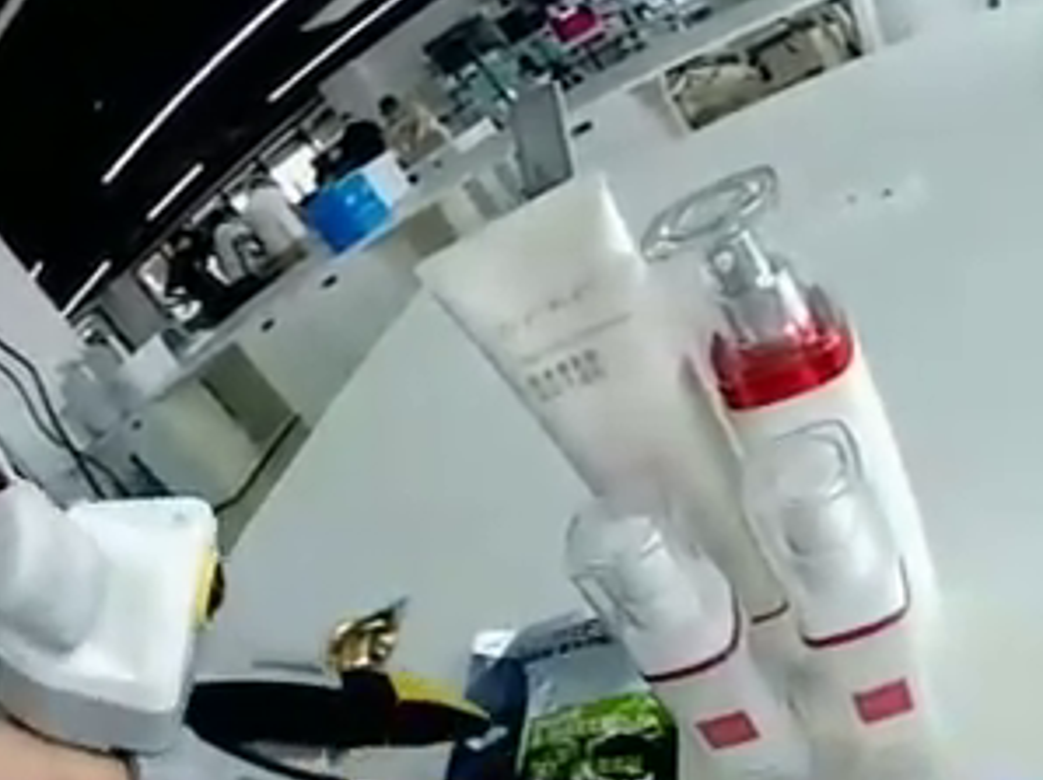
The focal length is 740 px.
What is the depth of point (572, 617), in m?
0.350
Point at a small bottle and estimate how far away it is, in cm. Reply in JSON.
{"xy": [666, 599], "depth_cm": 16.9}
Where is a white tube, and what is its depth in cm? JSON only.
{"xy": [547, 292], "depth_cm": 19.0}
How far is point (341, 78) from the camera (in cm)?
477.0
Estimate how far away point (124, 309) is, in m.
5.011
